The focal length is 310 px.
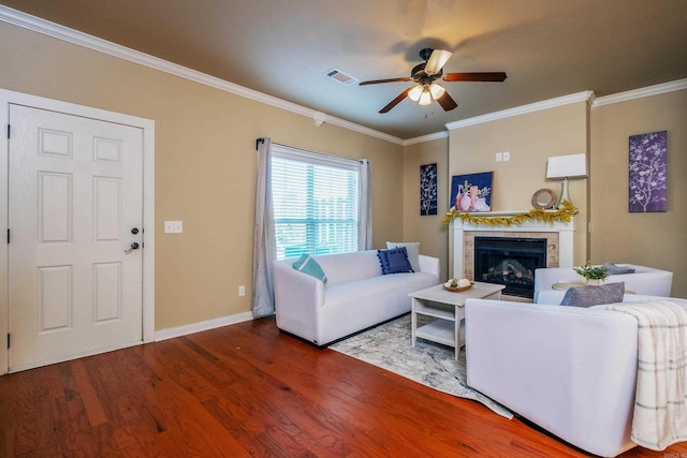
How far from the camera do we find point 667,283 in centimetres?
254

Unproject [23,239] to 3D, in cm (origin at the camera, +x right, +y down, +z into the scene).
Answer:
(-250, 8, 244)

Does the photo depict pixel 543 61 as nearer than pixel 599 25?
No

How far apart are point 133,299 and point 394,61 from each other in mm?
3388

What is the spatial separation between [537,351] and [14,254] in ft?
12.0

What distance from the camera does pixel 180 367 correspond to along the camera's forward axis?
249cm

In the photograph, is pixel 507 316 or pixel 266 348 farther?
pixel 266 348

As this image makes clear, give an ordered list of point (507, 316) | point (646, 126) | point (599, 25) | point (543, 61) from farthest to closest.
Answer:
point (646, 126) > point (543, 61) > point (599, 25) > point (507, 316)

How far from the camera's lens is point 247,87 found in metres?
3.66

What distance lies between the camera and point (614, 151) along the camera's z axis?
12.9ft

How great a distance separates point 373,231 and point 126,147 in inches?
144

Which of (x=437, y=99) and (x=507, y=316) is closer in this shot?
(x=507, y=316)

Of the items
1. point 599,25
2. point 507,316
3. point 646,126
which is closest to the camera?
point 507,316

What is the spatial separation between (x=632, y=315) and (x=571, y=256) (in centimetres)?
298

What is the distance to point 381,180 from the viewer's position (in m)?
5.62

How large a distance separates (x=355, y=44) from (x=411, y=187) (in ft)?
11.5

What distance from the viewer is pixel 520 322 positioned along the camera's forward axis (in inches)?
68.3

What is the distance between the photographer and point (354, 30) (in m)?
2.58

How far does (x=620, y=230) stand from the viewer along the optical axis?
3875mm

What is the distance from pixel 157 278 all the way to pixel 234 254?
32.7 inches

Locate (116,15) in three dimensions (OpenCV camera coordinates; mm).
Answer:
(-1727, -1625, 2377)

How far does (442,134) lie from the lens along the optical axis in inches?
215

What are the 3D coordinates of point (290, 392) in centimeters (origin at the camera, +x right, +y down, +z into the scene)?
(-36, 111, 213)
